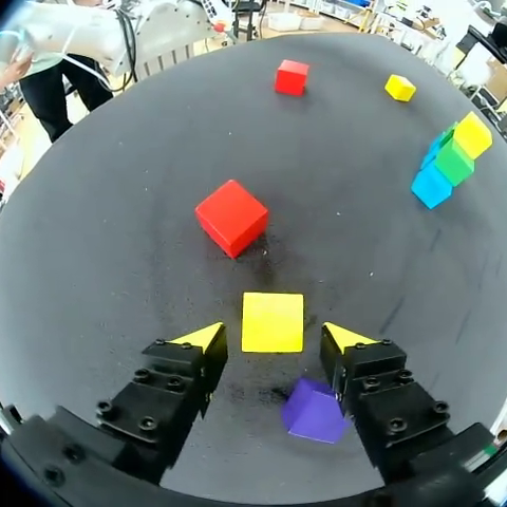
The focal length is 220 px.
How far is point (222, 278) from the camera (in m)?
0.137
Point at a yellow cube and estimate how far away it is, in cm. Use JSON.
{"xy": [274, 322], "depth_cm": 10.5}
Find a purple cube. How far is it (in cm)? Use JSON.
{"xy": [313, 409], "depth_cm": 9.2}
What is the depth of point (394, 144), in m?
0.200
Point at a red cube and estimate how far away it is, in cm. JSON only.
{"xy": [231, 217], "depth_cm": 11.8}
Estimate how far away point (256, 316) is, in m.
0.104
